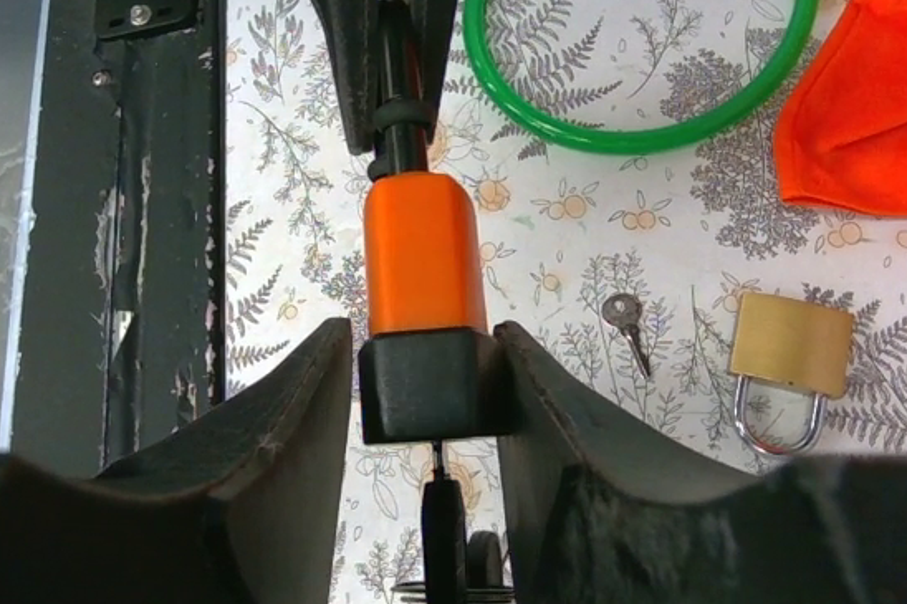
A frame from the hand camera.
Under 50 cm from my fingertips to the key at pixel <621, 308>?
yes
